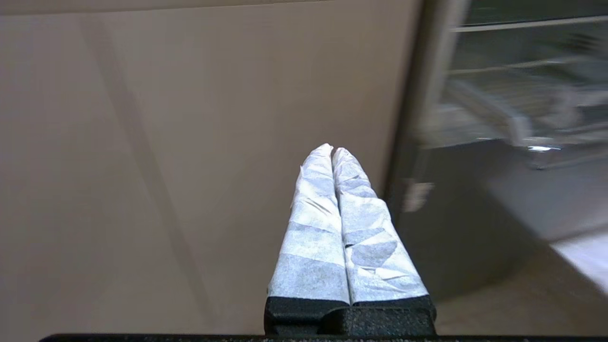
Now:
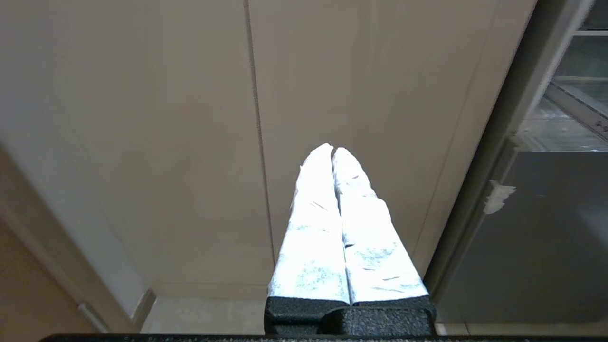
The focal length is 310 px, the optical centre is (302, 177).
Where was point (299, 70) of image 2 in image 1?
[231, 106]
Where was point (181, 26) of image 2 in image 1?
[69, 64]
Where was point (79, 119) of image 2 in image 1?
out of view
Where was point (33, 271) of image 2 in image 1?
out of view
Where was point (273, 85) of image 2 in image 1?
[202, 125]
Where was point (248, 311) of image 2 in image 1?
out of view
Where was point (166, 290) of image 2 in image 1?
out of view
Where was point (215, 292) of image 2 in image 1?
out of view
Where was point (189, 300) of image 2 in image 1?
out of view
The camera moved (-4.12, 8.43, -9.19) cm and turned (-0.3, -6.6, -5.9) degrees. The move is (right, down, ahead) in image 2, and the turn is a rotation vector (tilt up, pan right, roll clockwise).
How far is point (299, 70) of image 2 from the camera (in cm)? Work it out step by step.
Same point in image 1: (231, 106)
Lens distortion: small
With the camera's turn undone = (231, 106) rotated by (0.3, 6.6, 5.9) degrees = (275, 101)
Disparity in y = 101 - 70 = 31 px
Pixels from centre = 101 - 177 = -76 px
Depth = (focal length * move down - pixels from centre * move ahead) / disparity = (310 * 8.43 - (-76) * (-9.19)) / 31 = (2613.3 - 698.44) / 31 = 1914.86 / 31 = 61.8 cm
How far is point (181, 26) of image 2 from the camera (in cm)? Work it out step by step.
Same point in image 1: (69, 64)
Lens distortion: small
With the camera's turn undone = (69, 64) rotated by (0.3, 6.6, 5.9) degrees = (132, 50)
Disparity in x = 132 - 181 = -49 px
Pixels from centre = 132 - 302 = -170 px
Depth = (focal length * move right - pixels from centre * move ahead) / disparity = (310 * (-4.12) - (-170) * (-9.19)) / (-49) = (-1277.2 - 1562.3) / (-49) = -2839.5 / (-49) = 57.9 cm
